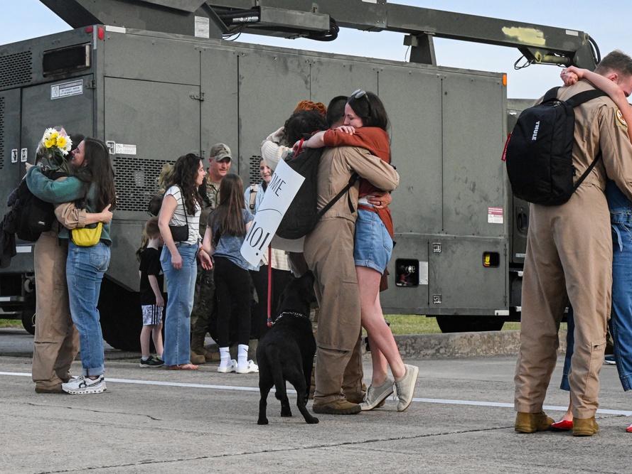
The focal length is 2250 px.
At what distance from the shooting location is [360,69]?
23.1 metres

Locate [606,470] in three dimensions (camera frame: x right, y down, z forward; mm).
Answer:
(1108, 891, 8555)

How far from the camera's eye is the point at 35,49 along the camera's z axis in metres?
21.2

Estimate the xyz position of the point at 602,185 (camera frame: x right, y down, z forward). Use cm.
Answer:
(136, -25, 1065)

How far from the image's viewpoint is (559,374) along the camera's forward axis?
18.0 metres

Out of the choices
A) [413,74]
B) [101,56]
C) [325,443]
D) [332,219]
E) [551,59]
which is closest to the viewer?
[325,443]

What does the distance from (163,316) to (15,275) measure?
1.61 metres

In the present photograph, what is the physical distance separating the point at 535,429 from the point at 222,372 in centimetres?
785

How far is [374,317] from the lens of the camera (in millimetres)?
12342

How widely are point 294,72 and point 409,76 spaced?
200 centimetres

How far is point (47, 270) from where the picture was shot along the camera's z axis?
14.9 m

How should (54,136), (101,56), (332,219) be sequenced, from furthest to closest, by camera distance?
1. (101,56)
2. (54,136)
3. (332,219)

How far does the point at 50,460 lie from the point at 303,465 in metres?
1.07

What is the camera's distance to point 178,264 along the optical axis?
18211mm

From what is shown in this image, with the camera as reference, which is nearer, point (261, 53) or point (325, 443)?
point (325, 443)

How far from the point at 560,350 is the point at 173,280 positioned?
5.85 m

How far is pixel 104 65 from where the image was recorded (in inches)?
792

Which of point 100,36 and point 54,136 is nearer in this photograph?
point 54,136

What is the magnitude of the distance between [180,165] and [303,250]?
6.01 metres

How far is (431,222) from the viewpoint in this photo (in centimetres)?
2385

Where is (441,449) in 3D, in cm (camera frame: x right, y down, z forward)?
(54, 91, 964)

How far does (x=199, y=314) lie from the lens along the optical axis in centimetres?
2059
